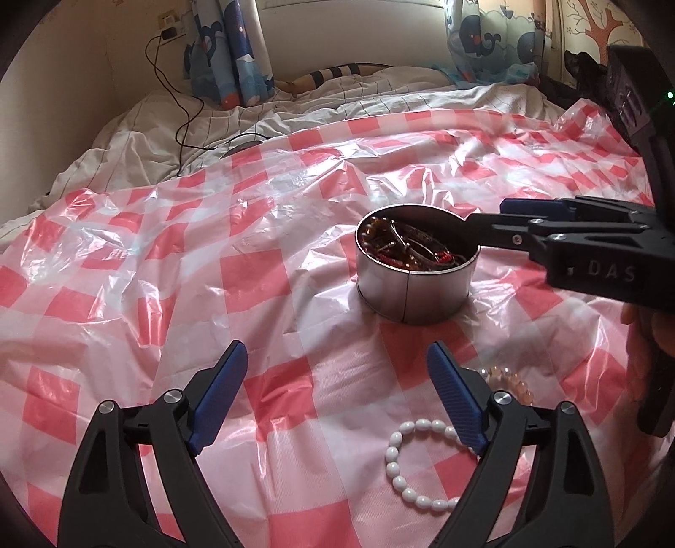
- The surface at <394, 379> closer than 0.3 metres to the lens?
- Yes.
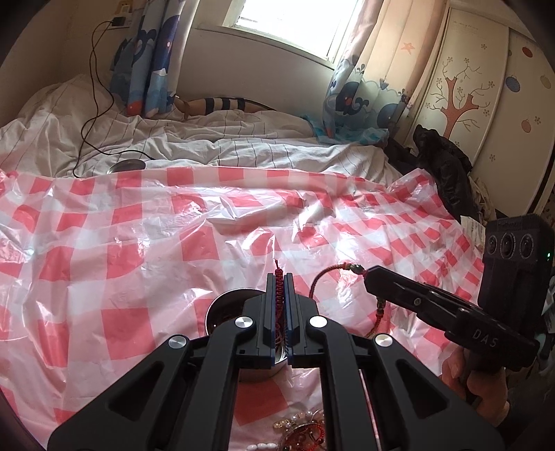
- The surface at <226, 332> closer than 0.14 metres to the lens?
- Yes.
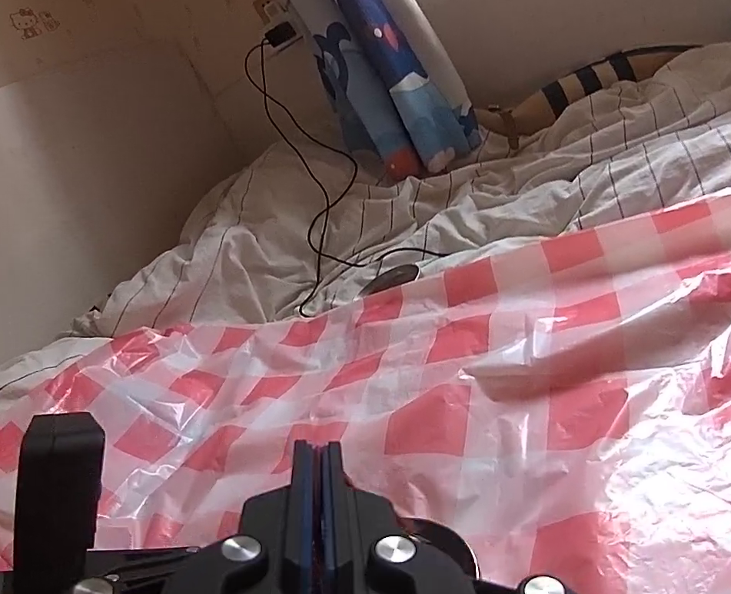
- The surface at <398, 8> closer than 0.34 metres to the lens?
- No.
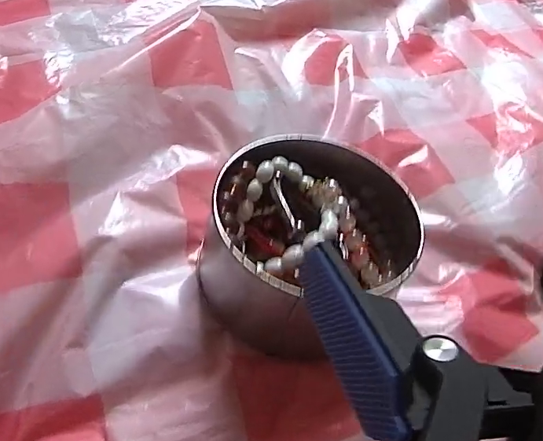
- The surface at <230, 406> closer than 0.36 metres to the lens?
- Yes.
